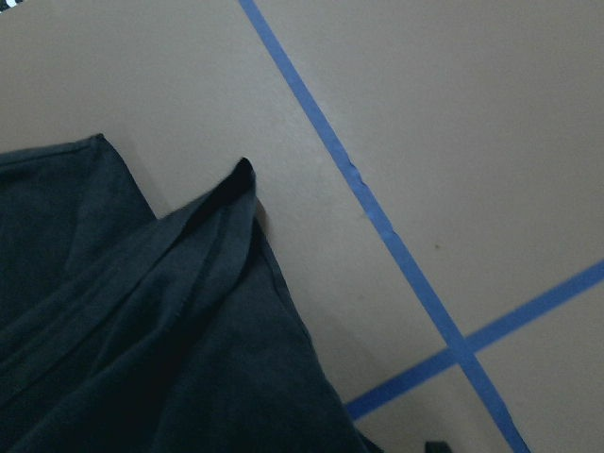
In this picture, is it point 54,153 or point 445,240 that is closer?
point 445,240

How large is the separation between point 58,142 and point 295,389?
9.44 inches

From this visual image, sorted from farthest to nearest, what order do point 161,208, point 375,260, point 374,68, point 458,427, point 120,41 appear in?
point 120,41
point 374,68
point 161,208
point 375,260
point 458,427

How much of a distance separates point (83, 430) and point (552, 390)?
0.251 meters

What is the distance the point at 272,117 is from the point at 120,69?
0.127 metres

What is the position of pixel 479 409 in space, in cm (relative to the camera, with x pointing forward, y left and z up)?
(23.2, -9.4, -9.8)

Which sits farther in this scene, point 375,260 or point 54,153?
point 54,153

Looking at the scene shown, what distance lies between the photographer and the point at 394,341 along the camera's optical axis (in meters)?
0.247

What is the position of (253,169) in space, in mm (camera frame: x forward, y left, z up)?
(291, 33, 37)

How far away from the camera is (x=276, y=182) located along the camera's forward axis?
28.6cm

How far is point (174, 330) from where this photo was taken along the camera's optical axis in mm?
240

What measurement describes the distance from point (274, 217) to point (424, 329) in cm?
11.3

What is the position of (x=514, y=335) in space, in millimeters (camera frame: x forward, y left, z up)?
(242, -118, -61)

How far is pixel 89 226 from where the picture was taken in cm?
27.8

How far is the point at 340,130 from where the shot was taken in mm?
295

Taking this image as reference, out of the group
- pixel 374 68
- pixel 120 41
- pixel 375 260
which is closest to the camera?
pixel 375 260

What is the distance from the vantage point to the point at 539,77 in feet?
0.964

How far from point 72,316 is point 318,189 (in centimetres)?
16.7

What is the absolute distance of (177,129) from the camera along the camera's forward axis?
1.005ft

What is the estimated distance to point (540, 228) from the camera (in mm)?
260

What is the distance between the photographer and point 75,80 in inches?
12.95

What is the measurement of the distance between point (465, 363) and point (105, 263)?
0.216m

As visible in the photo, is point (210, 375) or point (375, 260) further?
point (375, 260)
